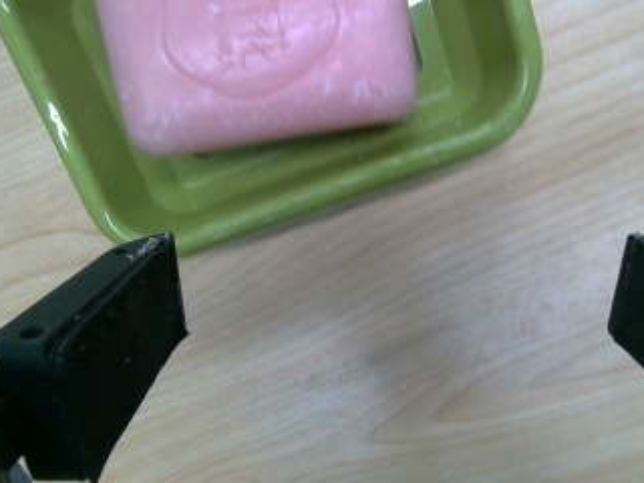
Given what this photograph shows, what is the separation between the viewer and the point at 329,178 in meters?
0.12

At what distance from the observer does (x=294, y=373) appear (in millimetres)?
173

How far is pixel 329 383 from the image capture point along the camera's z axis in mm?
173

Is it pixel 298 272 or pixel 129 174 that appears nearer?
pixel 129 174

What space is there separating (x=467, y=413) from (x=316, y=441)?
0.06 meters

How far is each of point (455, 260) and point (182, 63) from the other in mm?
110

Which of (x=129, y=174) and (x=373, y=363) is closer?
(x=129, y=174)

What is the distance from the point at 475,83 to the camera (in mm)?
129

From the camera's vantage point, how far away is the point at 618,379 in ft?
0.54

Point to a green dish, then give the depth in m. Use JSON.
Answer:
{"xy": [486, 111], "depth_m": 0.115}

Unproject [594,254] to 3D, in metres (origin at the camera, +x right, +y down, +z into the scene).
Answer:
(0.101, 0.005, 0.154)

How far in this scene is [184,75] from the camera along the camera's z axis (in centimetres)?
10.6

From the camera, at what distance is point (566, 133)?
5.74 inches

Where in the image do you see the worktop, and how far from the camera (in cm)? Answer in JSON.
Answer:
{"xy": [427, 333], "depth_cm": 16.5}

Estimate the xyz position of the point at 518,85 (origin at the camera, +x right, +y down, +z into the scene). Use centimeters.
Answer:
(4.9, -3.9, 10.4)

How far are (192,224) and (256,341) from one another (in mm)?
64

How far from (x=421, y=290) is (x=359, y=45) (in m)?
0.09

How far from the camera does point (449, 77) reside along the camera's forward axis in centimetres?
13.6

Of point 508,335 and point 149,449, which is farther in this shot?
point 149,449
